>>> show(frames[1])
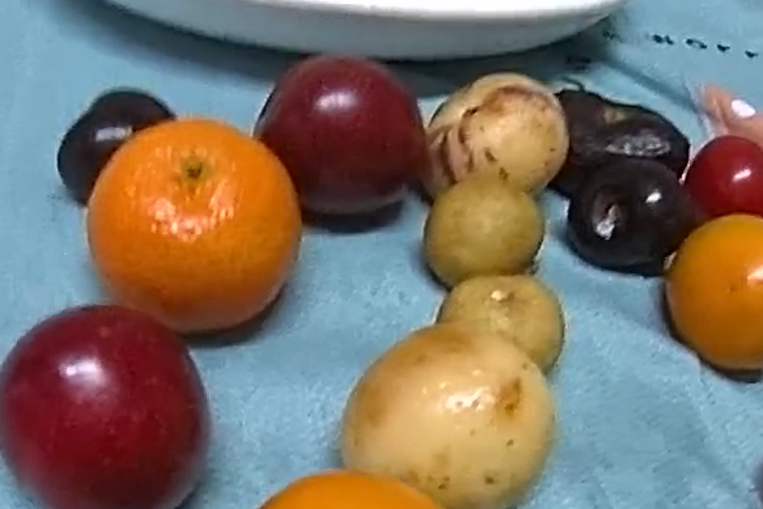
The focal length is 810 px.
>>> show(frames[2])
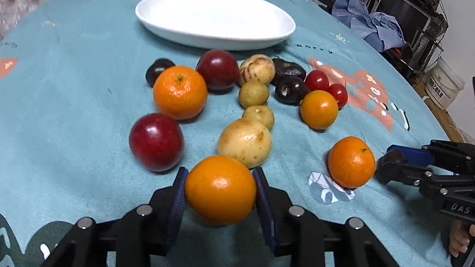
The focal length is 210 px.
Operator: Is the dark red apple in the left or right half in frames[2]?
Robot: left
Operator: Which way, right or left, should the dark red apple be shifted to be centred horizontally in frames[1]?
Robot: right
